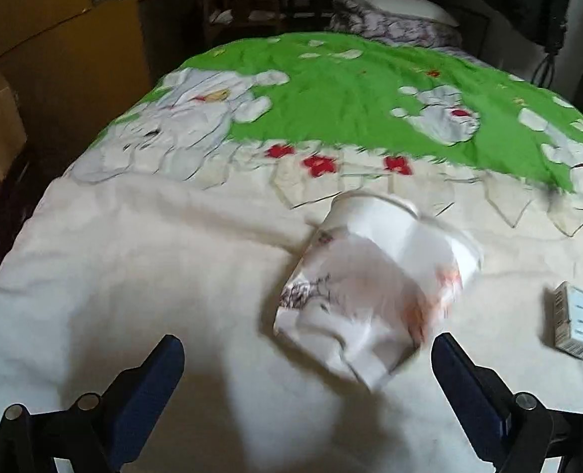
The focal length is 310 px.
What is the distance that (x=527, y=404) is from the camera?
5.6 cm

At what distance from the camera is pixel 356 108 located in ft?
1.032

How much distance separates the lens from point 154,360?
3.45 inches

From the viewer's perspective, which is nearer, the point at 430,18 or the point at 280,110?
the point at 280,110

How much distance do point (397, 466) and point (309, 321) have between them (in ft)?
0.280

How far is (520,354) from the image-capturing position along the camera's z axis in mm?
140

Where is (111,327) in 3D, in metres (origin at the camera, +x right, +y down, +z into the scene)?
(-0.107, 0.052, 0.154)

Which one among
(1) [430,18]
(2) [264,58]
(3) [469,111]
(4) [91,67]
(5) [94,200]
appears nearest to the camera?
(5) [94,200]

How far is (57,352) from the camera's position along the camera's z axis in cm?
13.9

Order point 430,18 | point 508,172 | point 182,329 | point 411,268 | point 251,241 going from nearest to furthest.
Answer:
point 411,268, point 182,329, point 251,241, point 508,172, point 430,18

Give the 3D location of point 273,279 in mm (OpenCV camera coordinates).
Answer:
(-11, 25, 178)

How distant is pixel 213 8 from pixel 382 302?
6.034ft

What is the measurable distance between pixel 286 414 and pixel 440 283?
9.4cm

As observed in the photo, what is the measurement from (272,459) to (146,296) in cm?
11.5

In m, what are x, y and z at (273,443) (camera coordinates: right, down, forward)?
(-0.010, 0.095, 0.120)

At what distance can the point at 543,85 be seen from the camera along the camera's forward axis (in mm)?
1182

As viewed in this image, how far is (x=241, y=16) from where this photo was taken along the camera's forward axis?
1335 mm

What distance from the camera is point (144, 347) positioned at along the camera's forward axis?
0.148m

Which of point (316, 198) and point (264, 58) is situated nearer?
point (316, 198)

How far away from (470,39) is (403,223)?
2391 mm

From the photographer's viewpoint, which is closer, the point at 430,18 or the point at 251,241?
the point at 251,241

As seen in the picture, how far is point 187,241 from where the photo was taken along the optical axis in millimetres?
194

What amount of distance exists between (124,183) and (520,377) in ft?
1.001
